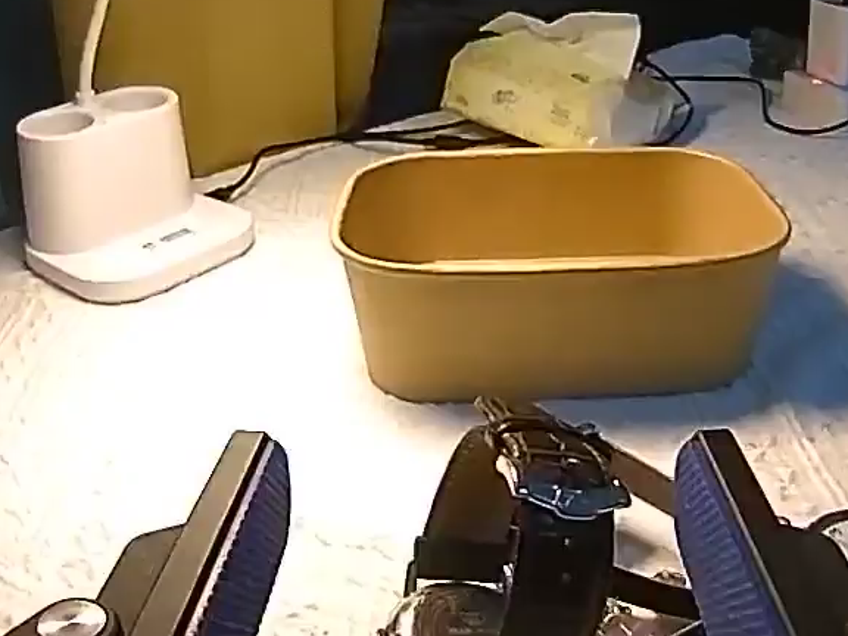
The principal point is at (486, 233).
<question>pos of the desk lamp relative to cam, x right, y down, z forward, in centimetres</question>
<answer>(-17.6, 0.6, 41.8)</answer>
